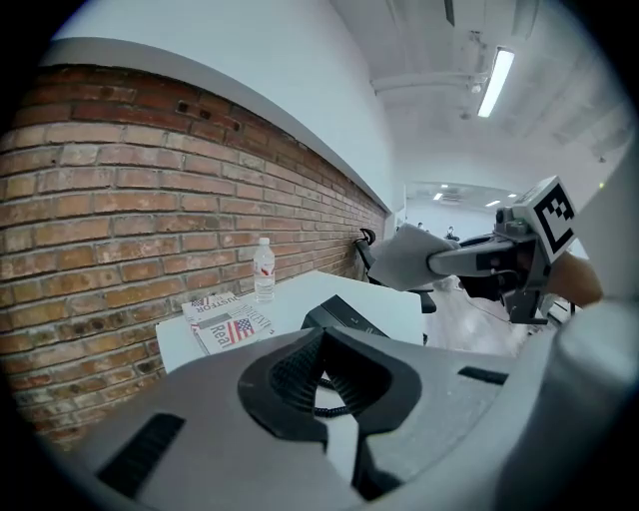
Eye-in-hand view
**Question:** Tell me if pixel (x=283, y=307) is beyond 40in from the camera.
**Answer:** No.

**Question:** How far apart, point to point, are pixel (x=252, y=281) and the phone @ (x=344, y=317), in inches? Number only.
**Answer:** 16.4

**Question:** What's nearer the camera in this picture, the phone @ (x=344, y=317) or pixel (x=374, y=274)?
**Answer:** pixel (x=374, y=274)

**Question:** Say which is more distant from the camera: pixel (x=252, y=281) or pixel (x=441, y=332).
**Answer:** pixel (x=441, y=332)

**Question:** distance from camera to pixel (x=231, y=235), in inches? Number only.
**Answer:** 18.8

